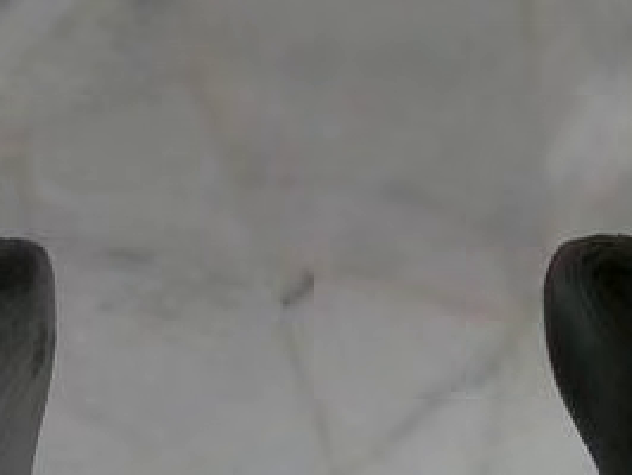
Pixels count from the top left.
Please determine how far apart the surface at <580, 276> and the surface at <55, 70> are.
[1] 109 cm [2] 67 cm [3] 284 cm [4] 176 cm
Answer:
2
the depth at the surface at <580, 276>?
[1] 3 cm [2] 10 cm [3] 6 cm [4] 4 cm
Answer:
2
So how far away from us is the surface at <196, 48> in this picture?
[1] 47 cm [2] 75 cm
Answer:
2
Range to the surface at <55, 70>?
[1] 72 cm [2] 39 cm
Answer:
1
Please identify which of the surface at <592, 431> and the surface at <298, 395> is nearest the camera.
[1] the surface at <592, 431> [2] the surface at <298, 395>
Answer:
1
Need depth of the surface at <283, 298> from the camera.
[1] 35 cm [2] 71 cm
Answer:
2
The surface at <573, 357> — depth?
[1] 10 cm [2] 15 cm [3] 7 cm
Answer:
1
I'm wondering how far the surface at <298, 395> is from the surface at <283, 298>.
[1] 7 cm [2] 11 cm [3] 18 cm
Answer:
1
